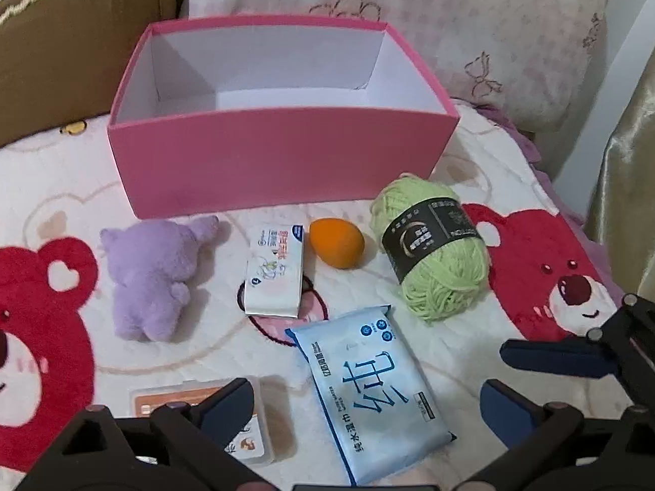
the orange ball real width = 0.04 meters.
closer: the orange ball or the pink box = The pink box.
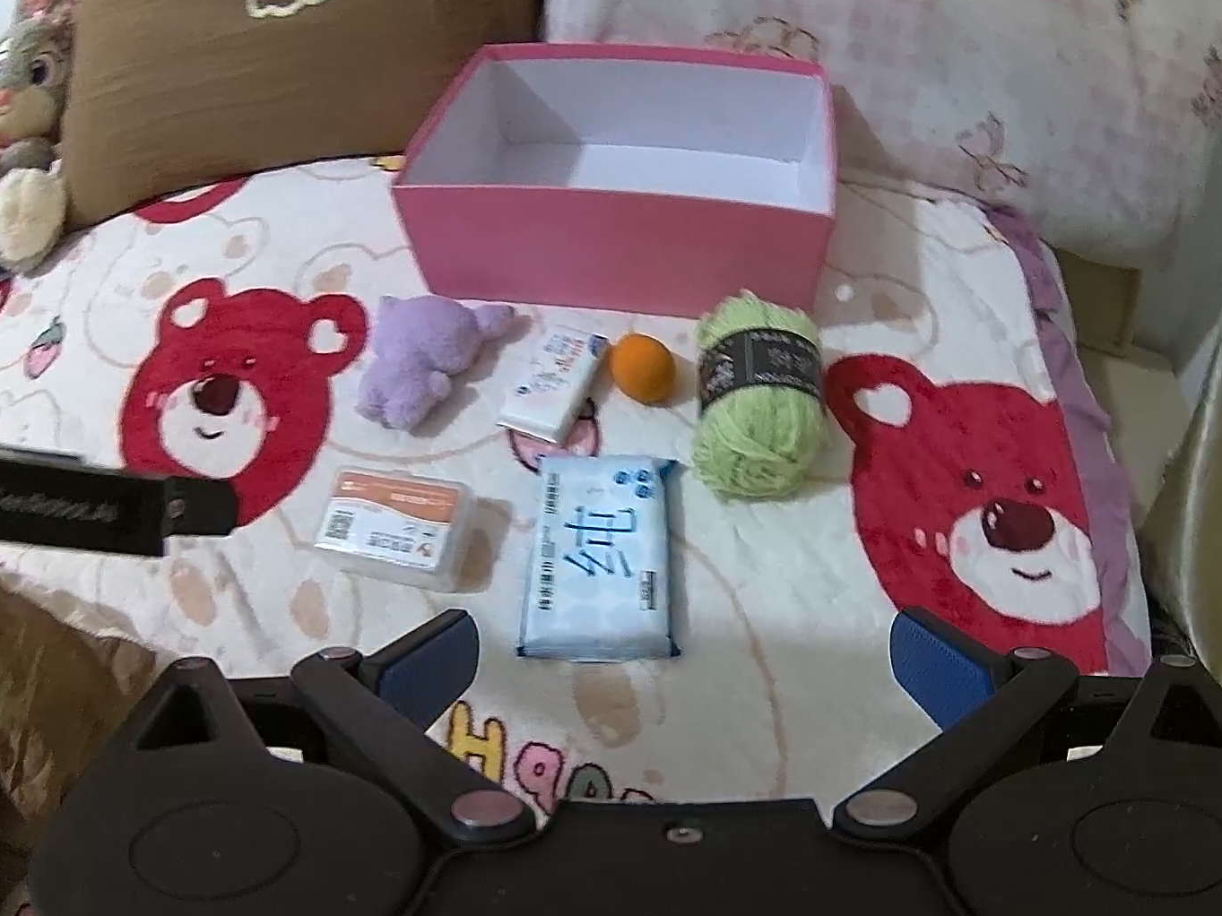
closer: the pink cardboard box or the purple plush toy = The purple plush toy.
